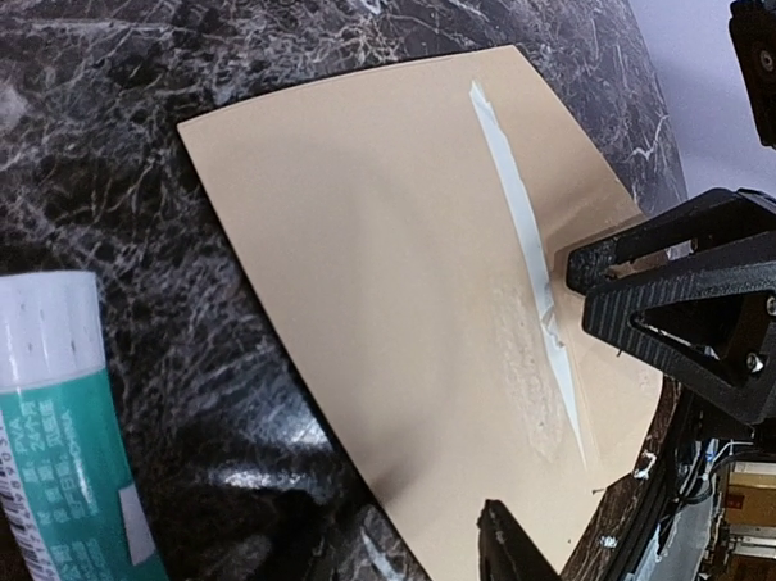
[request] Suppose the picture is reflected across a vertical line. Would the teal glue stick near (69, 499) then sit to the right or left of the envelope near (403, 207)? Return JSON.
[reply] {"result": "right"}
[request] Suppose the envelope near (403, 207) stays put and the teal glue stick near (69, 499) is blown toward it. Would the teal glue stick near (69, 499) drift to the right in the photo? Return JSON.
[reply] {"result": "yes"}
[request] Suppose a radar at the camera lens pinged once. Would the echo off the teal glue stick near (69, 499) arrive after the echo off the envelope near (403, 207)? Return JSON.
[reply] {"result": "no"}
